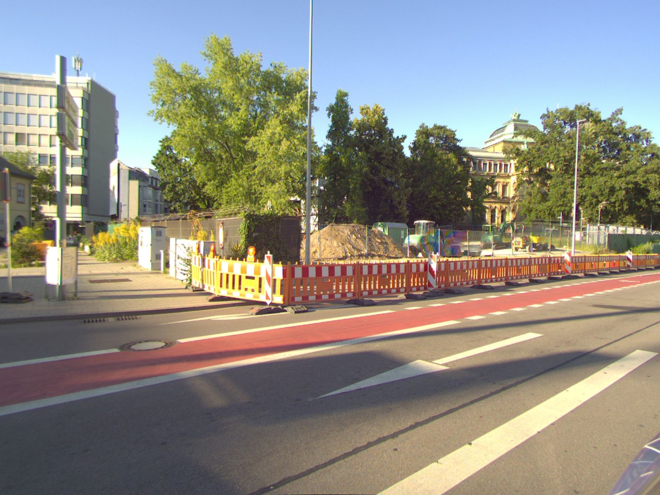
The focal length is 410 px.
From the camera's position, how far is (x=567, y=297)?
39.6 ft

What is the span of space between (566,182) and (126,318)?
75417mm

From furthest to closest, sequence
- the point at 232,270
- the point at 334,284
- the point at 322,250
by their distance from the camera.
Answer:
the point at 322,250 → the point at 334,284 → the point at 232,270

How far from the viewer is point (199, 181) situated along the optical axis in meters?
47.5

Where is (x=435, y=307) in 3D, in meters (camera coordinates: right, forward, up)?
(2.60, 10.11, -1.42)

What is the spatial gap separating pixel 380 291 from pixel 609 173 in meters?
64.9

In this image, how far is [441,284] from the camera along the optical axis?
13.6 m

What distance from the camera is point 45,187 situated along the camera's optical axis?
6092cm

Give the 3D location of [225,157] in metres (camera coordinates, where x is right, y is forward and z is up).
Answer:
(-10.86, 42.44, 9.04)

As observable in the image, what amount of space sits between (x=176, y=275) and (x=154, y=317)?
6693 millimetres

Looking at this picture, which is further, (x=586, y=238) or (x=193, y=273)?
(x=586, y=238)

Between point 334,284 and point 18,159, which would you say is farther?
point 18,159

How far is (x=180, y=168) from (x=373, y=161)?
23302 millimetres

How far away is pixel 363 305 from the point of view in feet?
34.2

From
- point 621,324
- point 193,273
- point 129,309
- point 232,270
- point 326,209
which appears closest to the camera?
point 621,324

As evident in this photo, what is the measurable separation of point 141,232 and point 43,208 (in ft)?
212

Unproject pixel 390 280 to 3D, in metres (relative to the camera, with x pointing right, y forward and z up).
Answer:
(2.31, 15.54, -1.20)

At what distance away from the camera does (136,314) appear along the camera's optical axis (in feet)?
29.6

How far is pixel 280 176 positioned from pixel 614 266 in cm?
2803

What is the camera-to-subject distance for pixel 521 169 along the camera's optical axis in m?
75.0

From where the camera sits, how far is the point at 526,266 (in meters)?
17.9

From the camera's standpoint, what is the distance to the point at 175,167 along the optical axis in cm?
4602

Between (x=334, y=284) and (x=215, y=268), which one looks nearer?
(x=215, y=268)
